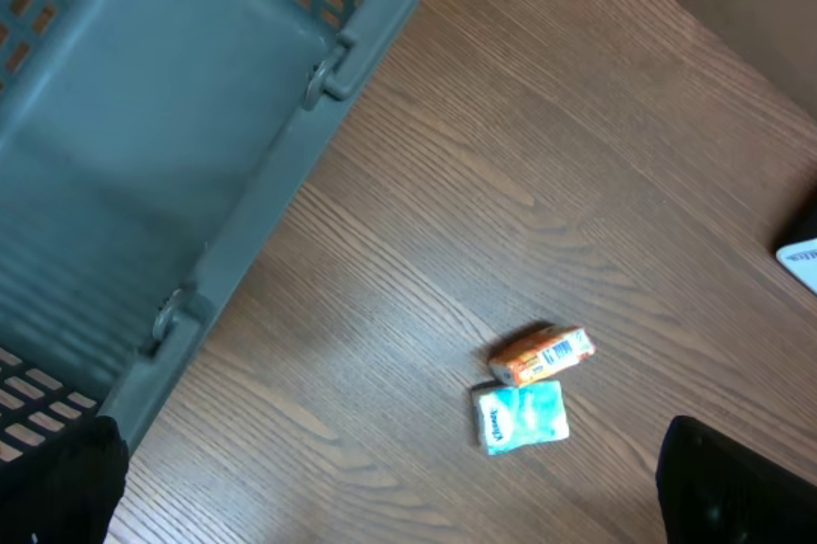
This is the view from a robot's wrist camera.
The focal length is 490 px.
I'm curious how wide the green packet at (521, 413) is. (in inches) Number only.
1.9
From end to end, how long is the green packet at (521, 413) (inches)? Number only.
3.0
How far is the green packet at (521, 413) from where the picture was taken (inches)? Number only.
16.7
